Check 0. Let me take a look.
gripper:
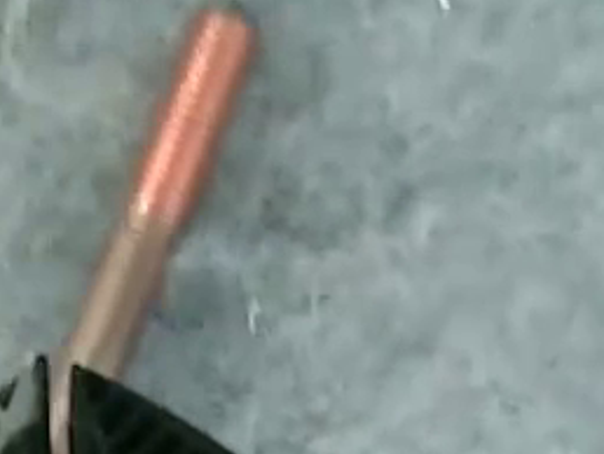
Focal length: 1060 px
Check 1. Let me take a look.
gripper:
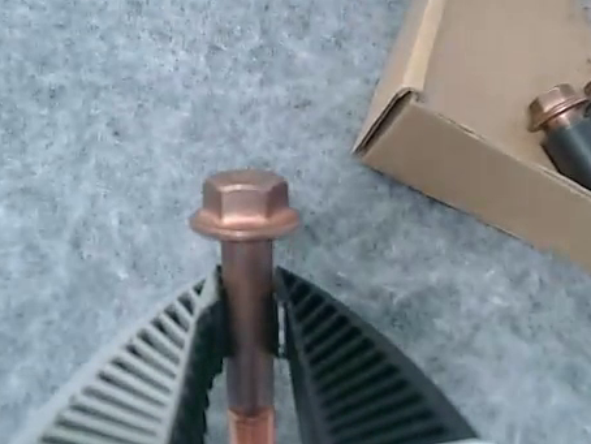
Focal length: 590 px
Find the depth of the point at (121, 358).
9.7 centimetres

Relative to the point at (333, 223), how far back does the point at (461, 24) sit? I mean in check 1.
4.2 centimetres

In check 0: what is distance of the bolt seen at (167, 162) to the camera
12.7 centimetres

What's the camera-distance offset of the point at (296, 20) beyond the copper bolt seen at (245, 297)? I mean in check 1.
10.0 centimetres

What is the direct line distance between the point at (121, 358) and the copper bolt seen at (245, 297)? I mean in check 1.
2.9 centimetres

